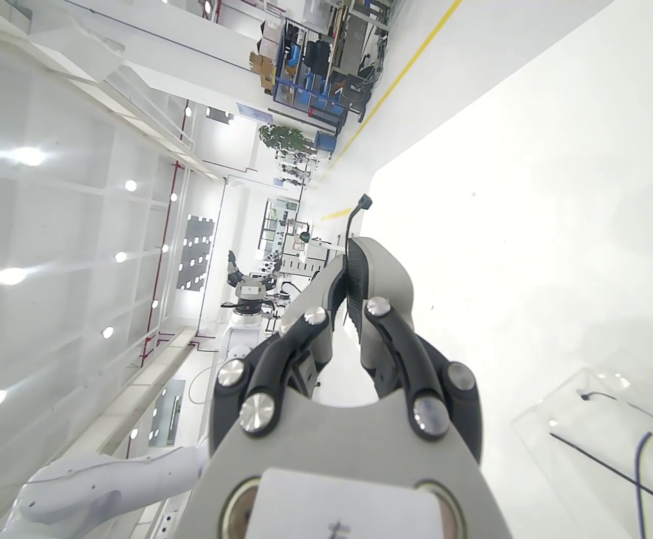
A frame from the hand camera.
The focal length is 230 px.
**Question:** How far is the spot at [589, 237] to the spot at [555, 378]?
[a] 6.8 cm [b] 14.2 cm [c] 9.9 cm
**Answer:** b

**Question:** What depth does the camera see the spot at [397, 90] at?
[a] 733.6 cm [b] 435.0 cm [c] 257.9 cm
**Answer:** c

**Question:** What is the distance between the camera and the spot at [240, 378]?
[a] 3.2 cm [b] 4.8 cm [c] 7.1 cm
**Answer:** c

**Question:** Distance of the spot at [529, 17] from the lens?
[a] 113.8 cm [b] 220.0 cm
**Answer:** a

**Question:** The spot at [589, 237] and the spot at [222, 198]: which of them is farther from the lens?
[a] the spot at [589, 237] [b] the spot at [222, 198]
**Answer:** b

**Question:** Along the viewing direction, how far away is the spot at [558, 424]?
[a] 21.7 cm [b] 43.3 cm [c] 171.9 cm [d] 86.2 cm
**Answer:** a

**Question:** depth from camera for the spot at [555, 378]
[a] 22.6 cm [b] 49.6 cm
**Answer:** a

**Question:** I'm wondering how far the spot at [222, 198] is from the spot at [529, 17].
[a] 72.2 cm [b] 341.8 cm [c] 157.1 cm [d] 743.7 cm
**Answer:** d

